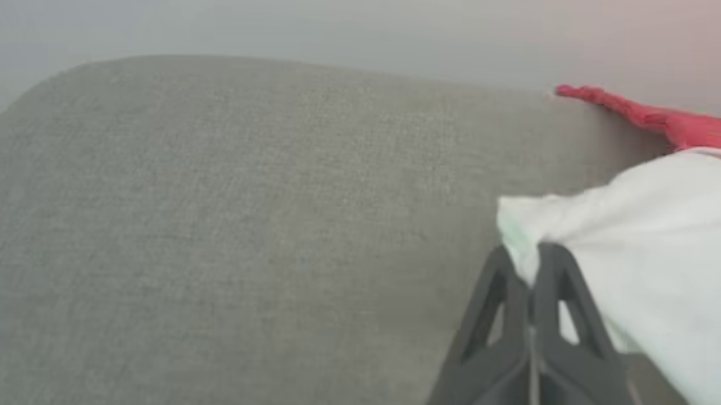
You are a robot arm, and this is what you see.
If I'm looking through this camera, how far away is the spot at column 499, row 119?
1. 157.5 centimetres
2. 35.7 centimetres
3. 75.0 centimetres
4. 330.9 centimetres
2.
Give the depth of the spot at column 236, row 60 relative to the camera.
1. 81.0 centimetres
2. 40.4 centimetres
2.
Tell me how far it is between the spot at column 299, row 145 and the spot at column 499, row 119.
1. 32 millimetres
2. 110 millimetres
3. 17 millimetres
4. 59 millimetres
2.
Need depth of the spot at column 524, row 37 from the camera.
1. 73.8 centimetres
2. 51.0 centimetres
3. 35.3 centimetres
2.
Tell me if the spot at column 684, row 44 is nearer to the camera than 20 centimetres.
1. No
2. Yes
1.
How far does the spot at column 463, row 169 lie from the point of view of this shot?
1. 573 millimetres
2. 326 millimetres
2.
